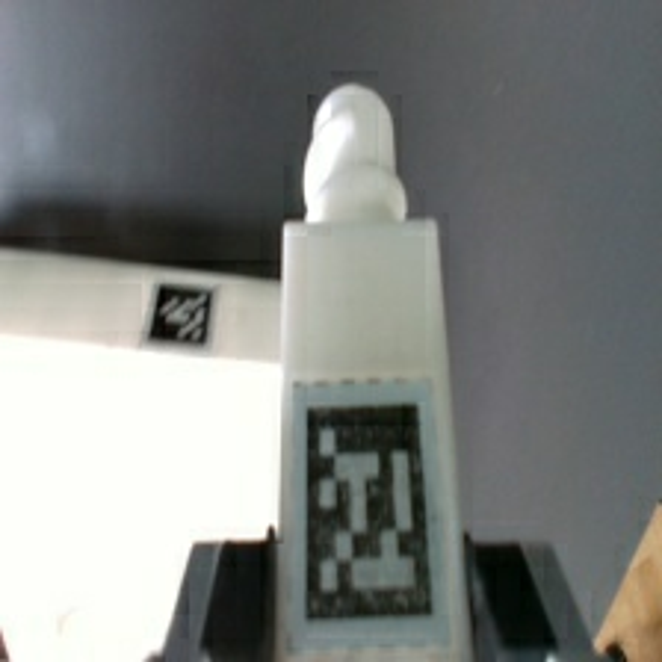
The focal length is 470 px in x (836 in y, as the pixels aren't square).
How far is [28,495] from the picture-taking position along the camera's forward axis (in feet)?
0.695

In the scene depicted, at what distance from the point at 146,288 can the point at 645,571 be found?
77.69 inches

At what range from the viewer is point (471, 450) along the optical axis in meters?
0.235

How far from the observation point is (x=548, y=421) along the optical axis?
23.2cm

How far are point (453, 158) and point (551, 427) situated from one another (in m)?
0.106

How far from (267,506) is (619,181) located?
6.92 inches

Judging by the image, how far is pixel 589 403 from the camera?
230 mm

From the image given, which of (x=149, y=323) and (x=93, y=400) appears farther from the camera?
(x=93, y=400)

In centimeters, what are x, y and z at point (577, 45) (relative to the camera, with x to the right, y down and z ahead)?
(8.7, -5.6, 16.8)

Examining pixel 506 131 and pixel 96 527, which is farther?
pixel 96 527

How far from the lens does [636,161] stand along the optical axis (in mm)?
186

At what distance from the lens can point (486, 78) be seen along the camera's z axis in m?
0.169

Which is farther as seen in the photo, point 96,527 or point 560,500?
point 560,500

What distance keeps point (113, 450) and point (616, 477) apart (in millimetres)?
253

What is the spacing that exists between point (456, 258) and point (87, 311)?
142 mm

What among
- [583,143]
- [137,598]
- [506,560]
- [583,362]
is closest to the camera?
[506,560]

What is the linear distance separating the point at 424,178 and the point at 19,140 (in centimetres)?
14.5

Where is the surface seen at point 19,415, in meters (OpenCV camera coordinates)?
(-0.133, 0.021, 0.197)

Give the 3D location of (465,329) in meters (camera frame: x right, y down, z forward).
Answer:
(0.058, 0.001, 0.208)

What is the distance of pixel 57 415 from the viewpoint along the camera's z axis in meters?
0.198

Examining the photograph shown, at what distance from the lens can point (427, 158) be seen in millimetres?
177

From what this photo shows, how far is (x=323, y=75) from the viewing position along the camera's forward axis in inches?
6.42

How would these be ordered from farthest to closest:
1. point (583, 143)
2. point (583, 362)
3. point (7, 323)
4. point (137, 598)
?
point (137, 598) → point (583, 362) → point (583, 143) → point (7, 323)
